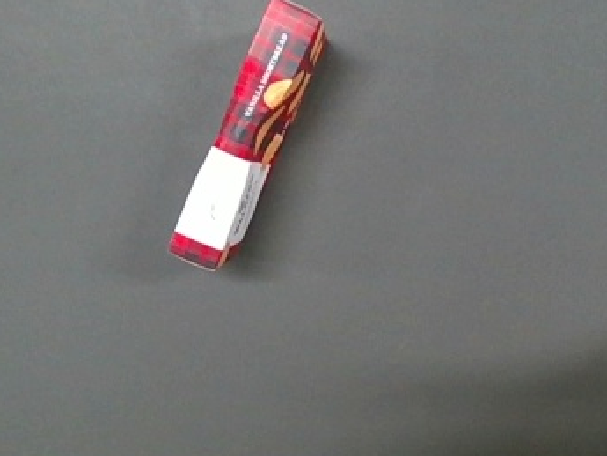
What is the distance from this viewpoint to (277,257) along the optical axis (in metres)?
0.640

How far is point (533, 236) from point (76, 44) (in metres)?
0.448

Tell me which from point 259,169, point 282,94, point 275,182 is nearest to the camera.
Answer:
point 282,94

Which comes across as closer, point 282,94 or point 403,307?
point 282,94

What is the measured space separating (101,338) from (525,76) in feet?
1.517

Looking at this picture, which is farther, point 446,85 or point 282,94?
point 446,85

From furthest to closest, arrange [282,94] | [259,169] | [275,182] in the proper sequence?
[275,182] → [259,169] → [282,94]

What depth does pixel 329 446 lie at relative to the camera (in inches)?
25.81

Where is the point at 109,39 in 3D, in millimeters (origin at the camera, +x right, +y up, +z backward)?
(-170, 165, -628)

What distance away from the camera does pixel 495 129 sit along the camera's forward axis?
617mm

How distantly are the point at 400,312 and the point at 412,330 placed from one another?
0.068 feet

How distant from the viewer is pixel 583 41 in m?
0.605

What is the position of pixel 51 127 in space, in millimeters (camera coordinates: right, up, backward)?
(-227, 89, -639)

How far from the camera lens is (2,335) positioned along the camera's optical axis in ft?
2.175

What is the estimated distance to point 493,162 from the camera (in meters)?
0.620

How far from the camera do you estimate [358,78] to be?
0.619 m

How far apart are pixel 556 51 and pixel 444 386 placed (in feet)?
1.058

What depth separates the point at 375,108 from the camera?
0.621 metres

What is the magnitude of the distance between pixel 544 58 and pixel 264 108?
0.853 feet

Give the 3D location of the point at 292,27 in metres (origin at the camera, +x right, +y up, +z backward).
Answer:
(-0.007, 0.149, -0.526)

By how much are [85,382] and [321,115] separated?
342 mm

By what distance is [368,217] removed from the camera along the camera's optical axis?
63.1 centimetres

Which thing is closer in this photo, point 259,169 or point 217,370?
point 259,169
